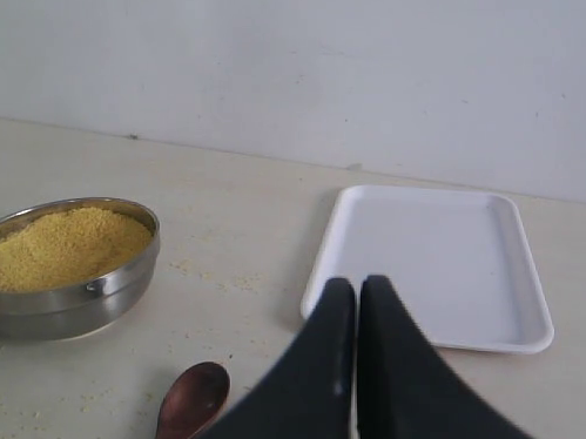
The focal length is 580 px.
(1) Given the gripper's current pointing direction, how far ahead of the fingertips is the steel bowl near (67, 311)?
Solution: about 23.8 cm
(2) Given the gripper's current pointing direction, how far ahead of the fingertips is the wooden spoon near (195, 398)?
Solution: about 20.0 cm
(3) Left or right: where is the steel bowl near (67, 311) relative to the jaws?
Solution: left
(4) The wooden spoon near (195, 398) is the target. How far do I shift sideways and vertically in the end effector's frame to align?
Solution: left: 10.5 cm, down: 20.1 cm
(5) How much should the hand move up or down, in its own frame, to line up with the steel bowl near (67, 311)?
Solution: down: 16.1 cm
